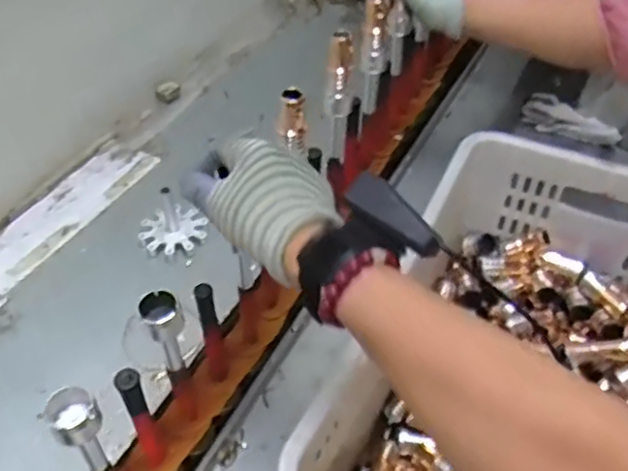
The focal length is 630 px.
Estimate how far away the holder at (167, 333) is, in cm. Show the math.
Edges: (143, 296), (195, 418)
True size ~ 11.5 cm
Size in the image = sqrt((195 - 143)**2 + (418 - 296)**2) = 133 px
Distance from the camera = focal length * true size / size in the image = 630 * 11.5 / 133 = 54.5 cm
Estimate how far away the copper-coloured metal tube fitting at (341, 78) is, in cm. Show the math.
Edges: (341, 30), (338, 117)
True size ~ 9.4 cm
Size in the image = sqrt((341 - 338)**2 + (117 - 30)**2) = 87 px
Distance from the camera = focal length * true size / size in the image = 630 * 9.4 / 87 = 68.1 cm
